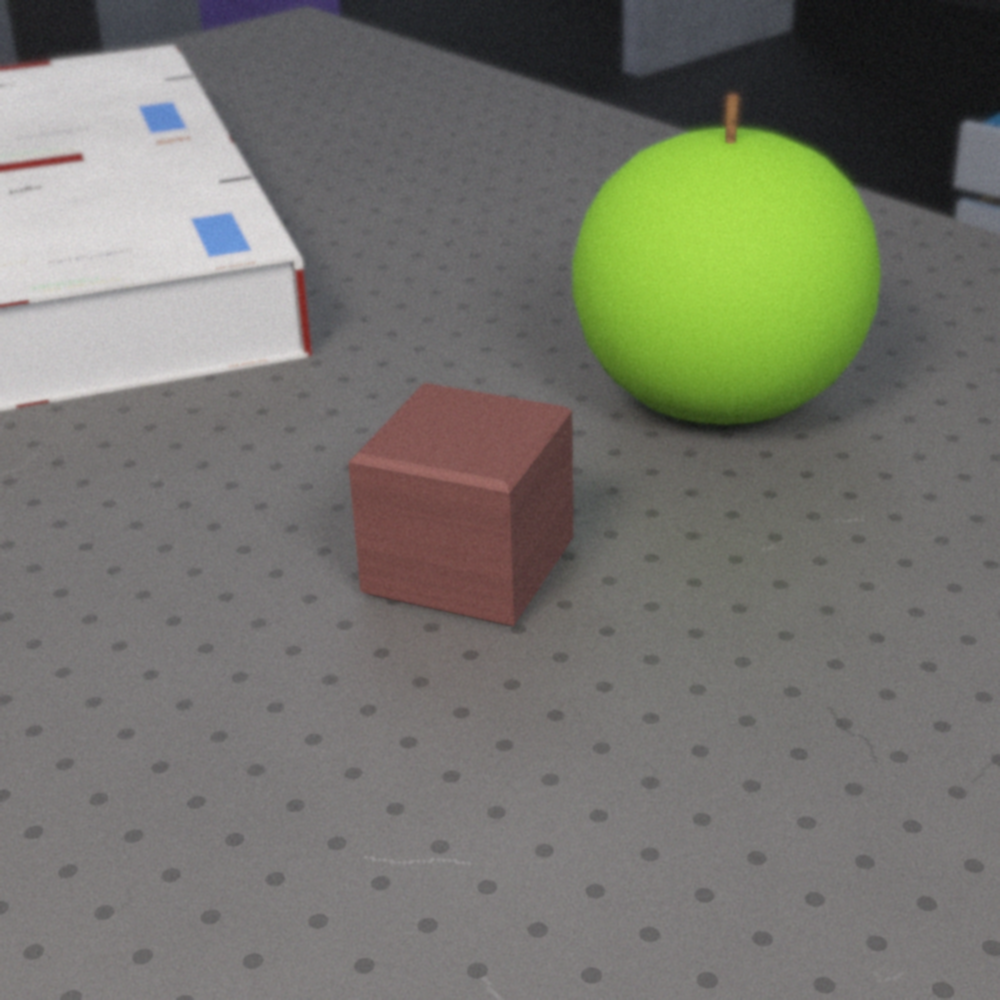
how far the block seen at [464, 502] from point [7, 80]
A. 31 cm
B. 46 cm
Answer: A.
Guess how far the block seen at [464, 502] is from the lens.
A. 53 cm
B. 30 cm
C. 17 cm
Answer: B.
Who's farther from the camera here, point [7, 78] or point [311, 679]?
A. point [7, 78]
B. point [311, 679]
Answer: A.
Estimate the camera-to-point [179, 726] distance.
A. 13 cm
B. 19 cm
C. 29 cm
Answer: C.
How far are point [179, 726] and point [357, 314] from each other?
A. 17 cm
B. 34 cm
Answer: A.
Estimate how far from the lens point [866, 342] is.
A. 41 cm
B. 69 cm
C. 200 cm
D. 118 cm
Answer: A.
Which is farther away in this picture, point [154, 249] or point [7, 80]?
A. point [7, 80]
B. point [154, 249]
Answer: A.
